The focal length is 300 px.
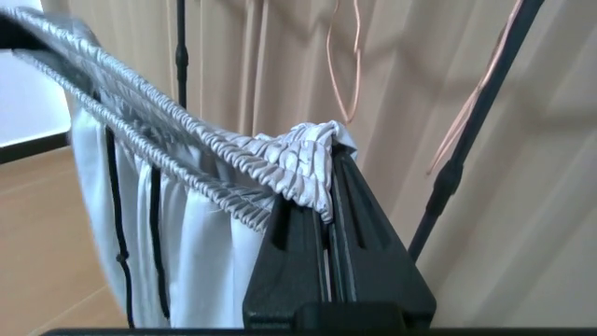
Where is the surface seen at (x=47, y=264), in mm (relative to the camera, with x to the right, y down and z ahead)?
(-954, 361, 1137)

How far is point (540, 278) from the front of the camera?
26.09 inches

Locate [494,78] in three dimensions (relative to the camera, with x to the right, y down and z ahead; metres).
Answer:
(0.264, -0.122, 0.407)

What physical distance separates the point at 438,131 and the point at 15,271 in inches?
58.19

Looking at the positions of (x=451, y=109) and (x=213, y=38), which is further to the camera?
(x=213, y=38)

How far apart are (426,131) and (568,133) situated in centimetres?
23.5

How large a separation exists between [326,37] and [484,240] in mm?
583

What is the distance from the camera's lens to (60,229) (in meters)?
1.287

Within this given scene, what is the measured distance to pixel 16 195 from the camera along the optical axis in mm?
1426

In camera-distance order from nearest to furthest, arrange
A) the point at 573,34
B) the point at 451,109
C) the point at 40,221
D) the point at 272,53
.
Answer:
the point at 573,34, the point at 451,109, the point at 272,53, the point at 40,221

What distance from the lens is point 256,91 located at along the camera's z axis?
85.2 centimetres

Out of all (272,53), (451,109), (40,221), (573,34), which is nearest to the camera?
(573,34)

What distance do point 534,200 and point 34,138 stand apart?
7.152 feet

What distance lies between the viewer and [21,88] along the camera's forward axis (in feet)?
4.910

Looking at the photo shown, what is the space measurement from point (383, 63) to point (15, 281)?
1400mm

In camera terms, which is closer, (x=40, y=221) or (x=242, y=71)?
(x=242, y=71)

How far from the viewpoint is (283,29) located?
28.62 inches

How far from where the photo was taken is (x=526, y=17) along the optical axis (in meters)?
0.371

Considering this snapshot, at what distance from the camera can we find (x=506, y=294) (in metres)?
0.720

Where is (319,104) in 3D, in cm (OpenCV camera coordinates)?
(5.4, -16.5, 77.1)

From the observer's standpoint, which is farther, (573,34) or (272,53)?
(272,53)

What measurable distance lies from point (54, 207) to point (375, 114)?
150.6 cm

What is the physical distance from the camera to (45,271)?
1.113 metres
